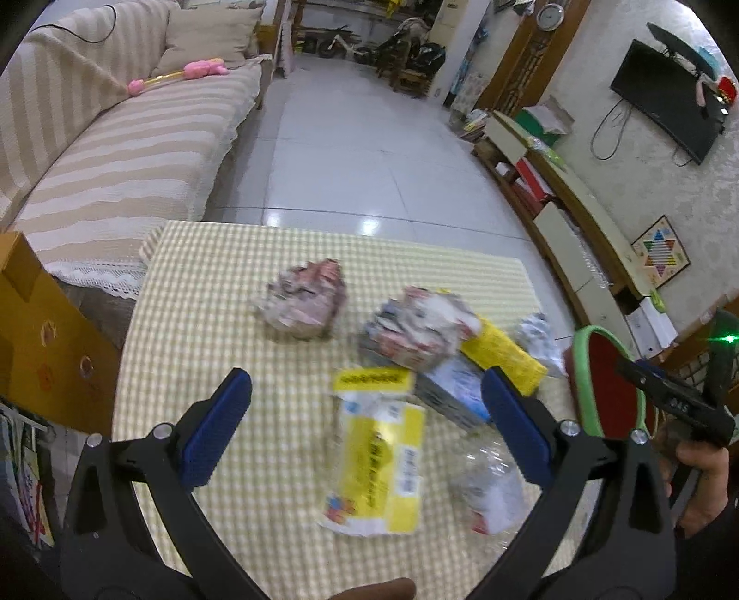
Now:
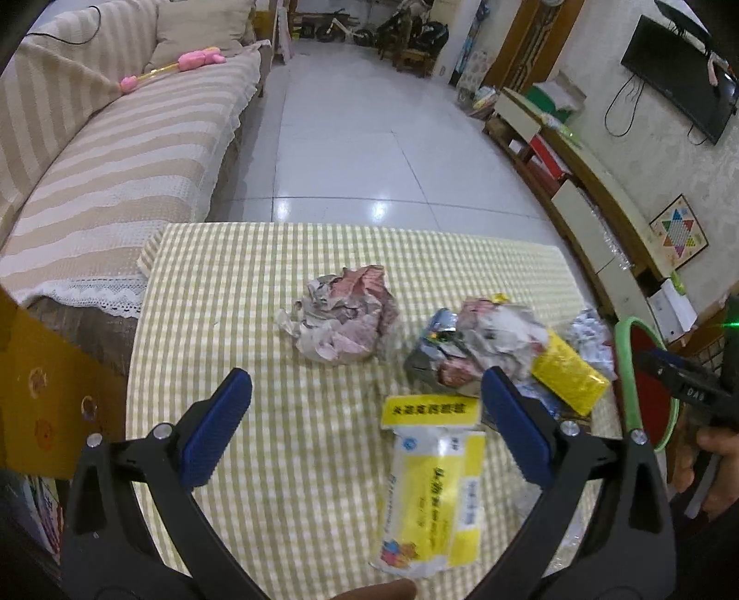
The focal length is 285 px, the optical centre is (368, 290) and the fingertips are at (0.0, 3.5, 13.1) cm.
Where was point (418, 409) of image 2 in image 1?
[360, 378]
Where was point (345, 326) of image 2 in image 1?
[304, 304]
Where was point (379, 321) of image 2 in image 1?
[335, 305]
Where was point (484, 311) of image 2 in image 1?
[420, 297]
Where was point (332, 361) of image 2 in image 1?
[291, 330]
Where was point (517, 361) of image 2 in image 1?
[443, 338]
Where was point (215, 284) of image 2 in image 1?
[205, 272]
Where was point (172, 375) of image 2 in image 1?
[161, 351]
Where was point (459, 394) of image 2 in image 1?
[396, 365]
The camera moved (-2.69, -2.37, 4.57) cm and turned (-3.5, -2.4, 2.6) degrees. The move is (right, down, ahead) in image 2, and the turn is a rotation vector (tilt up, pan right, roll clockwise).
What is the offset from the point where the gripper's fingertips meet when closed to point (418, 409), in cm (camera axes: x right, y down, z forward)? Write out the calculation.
In image 1: (360, 378)
Lens distortion: too large to triangulate
Estimated depth ≈ 18.5 cm
Right of the camera ≈ 3.4 cm
Down from the camera ≈ 8.3 cm
Offset = (right, down, depth) − fingertips = (3.4, 8.3, 18.5) − (0.0, 3.5, 13.1) = (3.4, 4.8, 5.4) cm
Between the fingers? no
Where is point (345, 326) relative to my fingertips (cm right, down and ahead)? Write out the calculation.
In image 1: (304, 304)
Lens distortion: small
Without the rotation = (304, 304) rotated by (3.5, 2.4, -2.6) degrees = (317, 289)
Shift in y = 289 − 326 = -37 px
Pixels from centre = 289 − 290 = -1 px
Depth = (focal length × move down − pixels from centre × move ahead) ÷ shift = (285 × (-2.37) − (-1) × 4.57) ÷ (-37) = (-675.45 − (-4.57)) ÷ (-37) = -670.88 ÷ (-37) = 18.1 cm
Right of the camera = (x − centre x) × depth ÷ focal length = (345 − 368) × 18.1 ÷ 285 = -1.5 cm
Down from the camera = (y − centre y) × depth ÷ focal length = (326 − 290) × 18.1 ÷ 285 = 2.3 cm
Offset = (right, down, depth) − fingertips = (-1.5, 2.3, 18.1) − (0.0, 3.5, 13.1) = (-1.5, -1.2, 5.0) cm
Between the fingers? no
